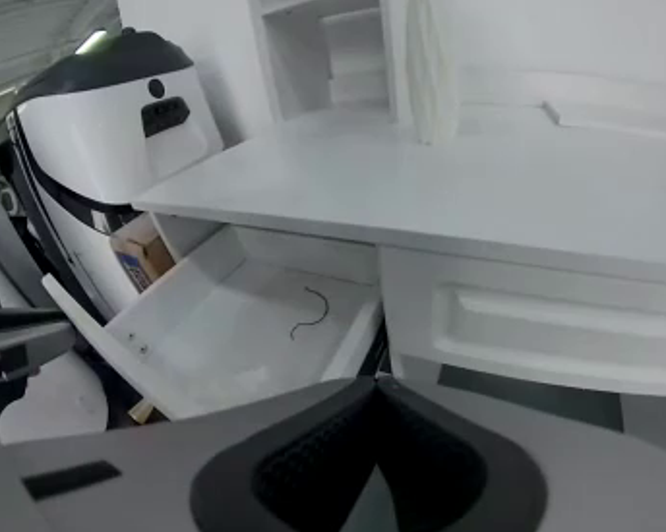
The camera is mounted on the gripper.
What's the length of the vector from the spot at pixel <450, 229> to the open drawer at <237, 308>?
Approx. 38.2 centimeters.
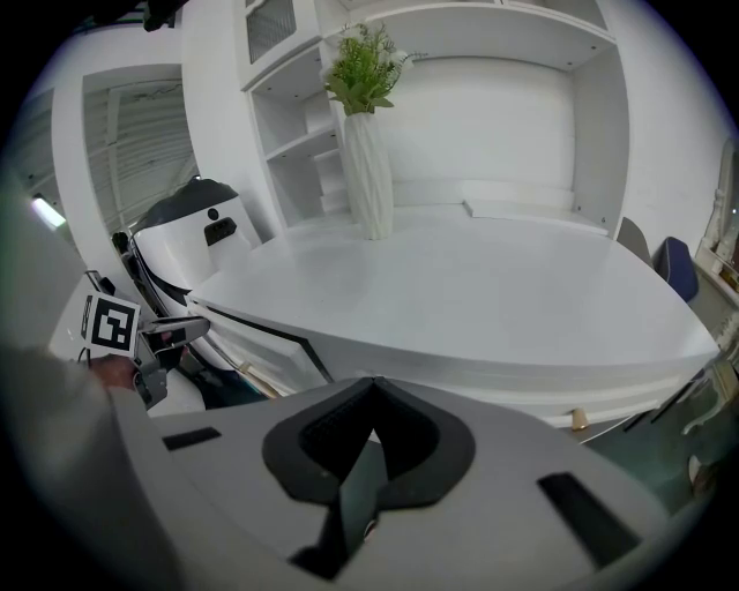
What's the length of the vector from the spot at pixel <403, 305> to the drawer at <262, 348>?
Approx. 15.7 centimeters.
